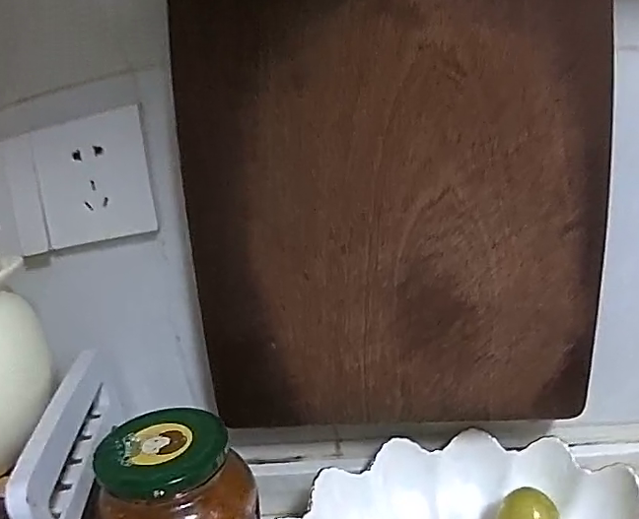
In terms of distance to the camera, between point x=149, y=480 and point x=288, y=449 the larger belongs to point x=288, y=449.
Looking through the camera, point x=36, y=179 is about forty centimetres away.
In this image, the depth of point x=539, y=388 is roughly forty centimetres.
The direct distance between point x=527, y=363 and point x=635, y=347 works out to eleven centimetres.
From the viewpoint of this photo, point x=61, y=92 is thirty-nine centimetres away.
